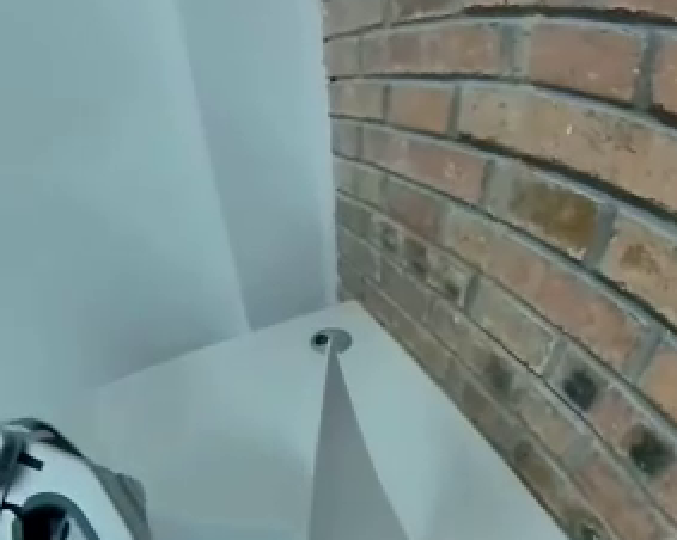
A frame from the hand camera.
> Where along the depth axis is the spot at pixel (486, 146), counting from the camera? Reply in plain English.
Approximately 335 millimeters.
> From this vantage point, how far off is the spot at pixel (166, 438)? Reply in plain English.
It's 413 millimeters away.
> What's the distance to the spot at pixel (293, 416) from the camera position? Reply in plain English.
About 434 millimeters.
